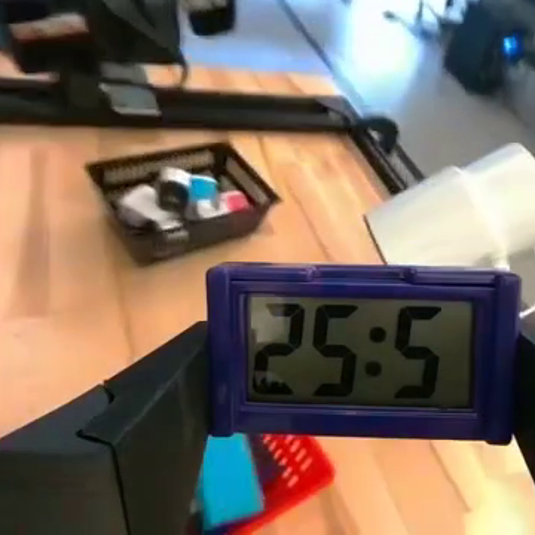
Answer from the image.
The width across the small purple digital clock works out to 33 millimetres.
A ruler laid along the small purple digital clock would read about 59 millimetres.
